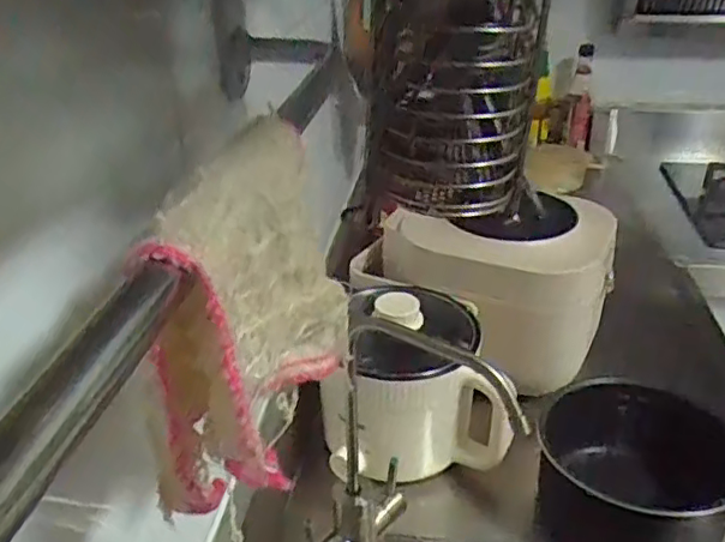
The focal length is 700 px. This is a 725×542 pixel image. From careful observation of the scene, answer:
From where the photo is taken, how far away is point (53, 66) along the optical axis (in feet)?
1.356

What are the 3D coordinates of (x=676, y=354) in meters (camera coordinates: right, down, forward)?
(0.577, 0.153, 1.279)

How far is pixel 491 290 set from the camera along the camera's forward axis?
73.9cm

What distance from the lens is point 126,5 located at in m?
0.394

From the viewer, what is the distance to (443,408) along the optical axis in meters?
0.666

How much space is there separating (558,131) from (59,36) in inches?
49.81

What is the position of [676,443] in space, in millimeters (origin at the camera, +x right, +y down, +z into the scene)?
(325, 178, 720)

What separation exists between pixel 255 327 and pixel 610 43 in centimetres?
134.5

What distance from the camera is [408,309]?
27.63 inches

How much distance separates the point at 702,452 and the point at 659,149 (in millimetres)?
909

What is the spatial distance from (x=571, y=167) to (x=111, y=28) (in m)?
1.118

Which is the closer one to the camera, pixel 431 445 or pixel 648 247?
pixel 431 445

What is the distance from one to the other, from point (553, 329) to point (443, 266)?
14.3 centimetres

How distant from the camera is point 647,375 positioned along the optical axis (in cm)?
130.1

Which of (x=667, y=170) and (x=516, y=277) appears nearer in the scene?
(x=516, y=277)

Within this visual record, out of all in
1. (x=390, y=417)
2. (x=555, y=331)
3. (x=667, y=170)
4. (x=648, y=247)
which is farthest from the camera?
(x=667, y=170)

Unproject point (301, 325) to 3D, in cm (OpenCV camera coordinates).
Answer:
(-2.4, 2.2, 28.0)

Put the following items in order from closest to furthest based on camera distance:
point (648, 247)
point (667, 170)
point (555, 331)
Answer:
point (555, 331), point (648, 247), point (667, 170)

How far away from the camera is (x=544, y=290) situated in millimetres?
729

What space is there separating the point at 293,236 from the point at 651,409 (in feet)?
1.864

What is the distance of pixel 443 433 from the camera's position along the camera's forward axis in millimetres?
687

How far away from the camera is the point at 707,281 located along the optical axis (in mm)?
1113

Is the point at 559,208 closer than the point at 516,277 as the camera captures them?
No
